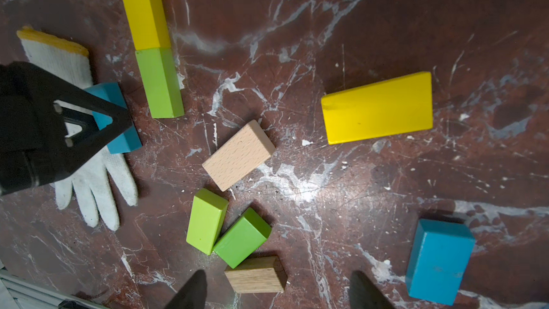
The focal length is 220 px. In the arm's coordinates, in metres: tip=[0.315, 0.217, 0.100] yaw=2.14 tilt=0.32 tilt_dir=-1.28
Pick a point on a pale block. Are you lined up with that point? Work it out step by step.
Pale block: at (239, 154)
Going straight down, the gripper lands at: (313, 180)
Error right in the picture ≈ -0.056 m
Error up in the picture ≈ 0.020 m
Picture right, in the arm's axes = (cos(yaw), sin(yaw)) = (cos(2.14), sin(2.14)) = (-0.539, 0.842)
Picture up, in the arm's axes = (-sin(yaw), cos(yaw)) = (-0.842, -0.539)
Move = error right × picture right + error up × picture up = -0.056 × (-0.539, 0.842) + 0.020 × (-0.842, -0.539) = (0.013, -0.058) m
Goal = tip + move = (0.315, 0.217) + (0.013, -0.058) = (0.328, 0.159) m
Distance to move = √(0.013² + (-0.058)²) = 0.059 m
Lined up (within 0.02 m)? 0.059 ≥ 0.02, so no
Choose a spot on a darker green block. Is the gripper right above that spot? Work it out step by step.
Darker green block: at (243, 237)
Going straight down, the gripper lands at: (313, 180)
Error right in the picture ≈ -0.058 m
Error up in the picture ≈ -0.057 m
Picture right, in the arm's axes = (cos(yaw), sin(yaw)) = (cos(2.14), sin(2.14)) = (-0.539, 0.842)
Picture up, in the arm's axes = (-sin(yaw), cos(yaw)) = (-0.842, -0.539)
Move = error right × picture right + error up × picture up = -0.058 × (-0.539, 0.842) + (-0.057) × (-0.842, -0.539) = (0.079, -0.018) m
Goal = tip + move = (0.315, 0.217) + (0.079, -0.018) = (0.394, 0.199) m
Distance to move = √(0.079² + (-0.018)²) = 0.081 m
Lined up (within 0.02 m)? 0.081 ≥ 0.02, so no
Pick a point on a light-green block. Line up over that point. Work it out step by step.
Light-green block: at (160, 82)
Going straight down, the gripper lands at: (313, 180)
Error right in the picture ≈ -0.123 m
Error up in the picture ≈ 0.069 m
Picture right, in the arm's axes = (cos(yaw), sin(yaw)) = (cos(2.14), sin(2.14)) = (-0.539, 0.842)
Picture up, in the arm's axes = (-sin(yaw), cos(yaw)) = (-0.842, -0.539)
Move = error right × picture right + error up × picture up = -0.123 × (-0.539, 0.842) + 0.069 × (-0.842, -0.539) = (0.008, -0.141) m
Goal = tip + move = (0.315, 0.217) + (0.008, -0.141) = (0.323, 0.076) m
Distance to move = √(0.008² + (-0.141)²) = 0.141 m
Lined up to begin with (within 0.02 m)? 0.141 ≥ 0.02, so no
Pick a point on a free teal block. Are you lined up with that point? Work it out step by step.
Free teal block: at (439, 260)
Going straight down, the gripper lands at: (313, 180)
Error right in the picture ≈ 0.094 m
Error up in the picture ≈ -0.038 m
Picture right, in the arm's axes = (cos(yaw), sin(yaw)) = (cos(2.14), sin(2.14)) = (-0.539, 0.842)
Picture up, in the arm's axes = (-sin(yaw), cos(yaw)) = (-0.842, -0.539)
Move = error right × picture right + error up × picture up = 0.094 × (-0.539, 0.842) + (-0.038) × (-0.842, -0.539) = (-0.019, 0.100) m
Goal = tip + move = (0.315, 0.217) + (-0.019, 0.100) = (0.296, 0.317) m
Distance to move = √((-0.019)² + 0.100²) = 0.102 m
Lined up (within 0.02 m)? 0.102 ≥ 0.02, so no
